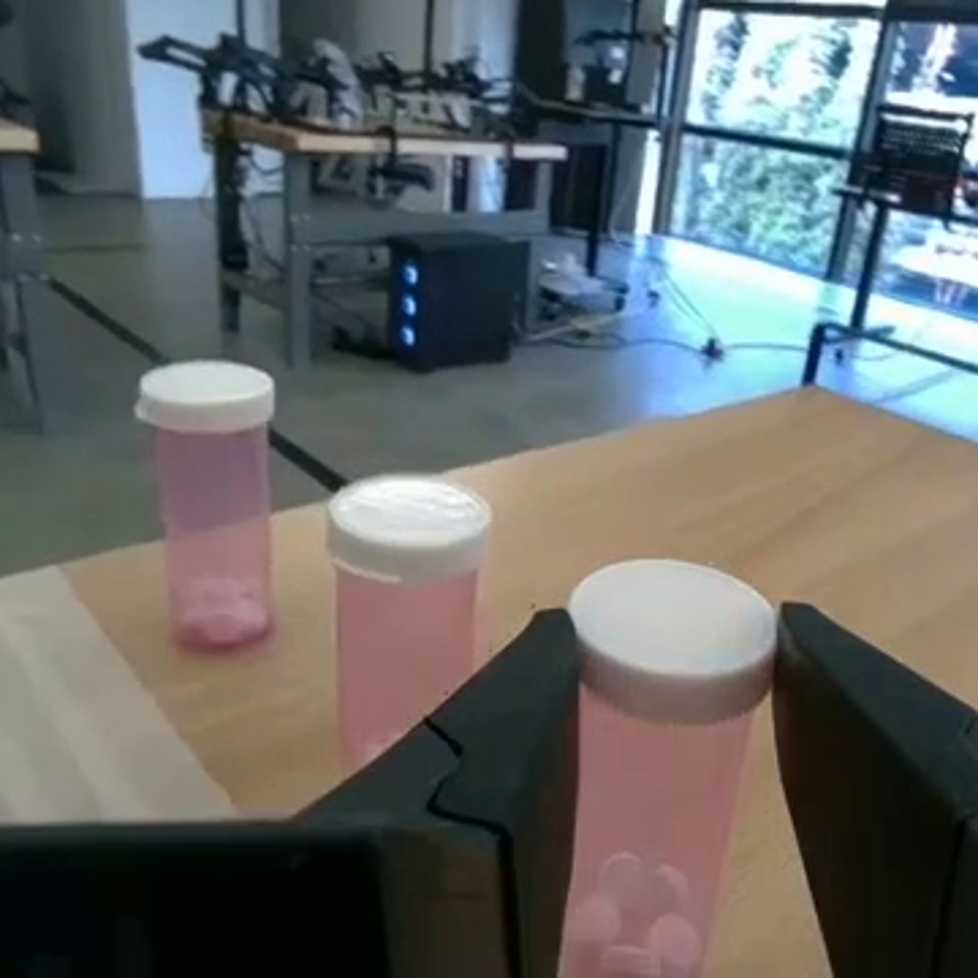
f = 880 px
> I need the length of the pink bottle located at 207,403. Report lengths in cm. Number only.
6.4
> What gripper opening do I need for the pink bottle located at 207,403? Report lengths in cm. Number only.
2.2
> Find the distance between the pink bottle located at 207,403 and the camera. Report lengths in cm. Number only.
17.3
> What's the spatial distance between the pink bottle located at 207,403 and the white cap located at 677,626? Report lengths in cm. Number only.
11.5
